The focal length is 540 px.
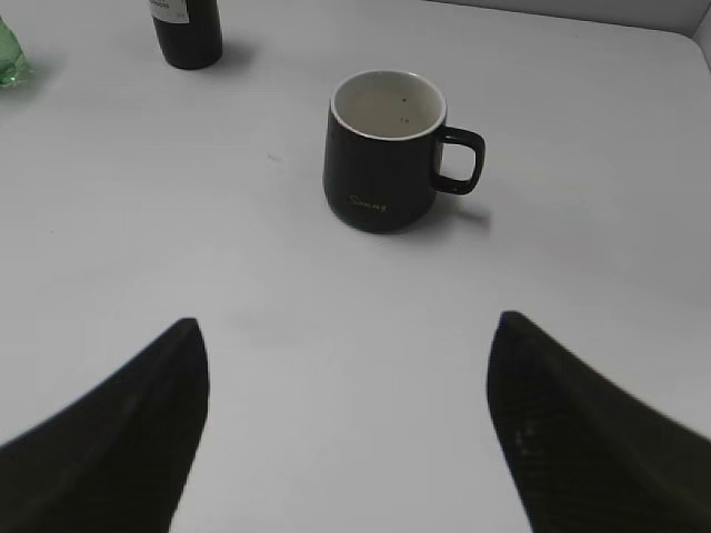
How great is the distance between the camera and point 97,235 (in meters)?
0.391

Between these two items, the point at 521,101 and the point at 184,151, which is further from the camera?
the point at 521,101

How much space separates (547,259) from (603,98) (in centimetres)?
21.7

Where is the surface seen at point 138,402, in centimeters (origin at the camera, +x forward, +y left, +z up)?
(8.5, 3.4, -2.4)

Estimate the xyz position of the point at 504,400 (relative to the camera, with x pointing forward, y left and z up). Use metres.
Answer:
(0.113, -0.030, -0.032)

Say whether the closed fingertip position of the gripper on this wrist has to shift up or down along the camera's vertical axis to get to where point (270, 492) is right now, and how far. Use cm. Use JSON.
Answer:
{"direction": "down", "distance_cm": 10.5}

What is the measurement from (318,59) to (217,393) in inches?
13.78

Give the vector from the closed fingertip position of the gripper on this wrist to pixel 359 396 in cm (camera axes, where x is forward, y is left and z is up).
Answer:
(20.5, -0.2, -6.5)

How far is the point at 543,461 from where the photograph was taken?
0.096 metres

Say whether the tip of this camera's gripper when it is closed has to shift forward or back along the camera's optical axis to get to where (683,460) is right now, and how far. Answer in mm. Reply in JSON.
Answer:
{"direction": "back", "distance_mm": 52}

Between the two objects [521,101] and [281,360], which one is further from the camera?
[521,101]

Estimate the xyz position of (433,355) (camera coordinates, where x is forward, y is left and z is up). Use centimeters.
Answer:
(34.4, -4.8, -6.9)

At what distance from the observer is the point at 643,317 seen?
36.9 cm

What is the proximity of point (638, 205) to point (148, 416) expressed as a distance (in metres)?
0.433

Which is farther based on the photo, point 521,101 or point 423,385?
point 521,101

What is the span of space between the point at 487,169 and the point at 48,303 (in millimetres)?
337

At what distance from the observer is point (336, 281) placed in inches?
14.79

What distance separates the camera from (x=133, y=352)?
13.23 inches

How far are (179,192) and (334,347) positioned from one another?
17.8cm

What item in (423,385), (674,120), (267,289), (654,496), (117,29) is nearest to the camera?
(654,496)

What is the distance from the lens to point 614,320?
1.202ft

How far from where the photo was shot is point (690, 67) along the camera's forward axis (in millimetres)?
557

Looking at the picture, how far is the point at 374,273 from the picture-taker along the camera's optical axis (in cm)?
38.1

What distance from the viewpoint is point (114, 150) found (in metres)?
0.446

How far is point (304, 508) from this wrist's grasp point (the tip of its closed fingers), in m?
0.202

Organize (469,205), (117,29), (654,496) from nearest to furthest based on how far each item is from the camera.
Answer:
(654,496) → (469,205) → (117,29)

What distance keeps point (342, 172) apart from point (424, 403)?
0.161 metres
